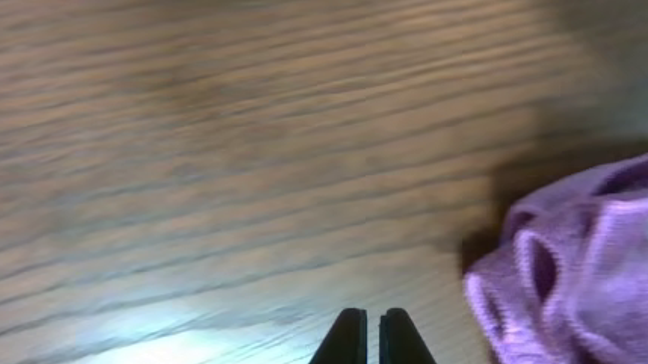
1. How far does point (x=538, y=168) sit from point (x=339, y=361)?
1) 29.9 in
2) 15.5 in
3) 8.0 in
3
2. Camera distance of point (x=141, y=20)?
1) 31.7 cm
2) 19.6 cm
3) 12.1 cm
2
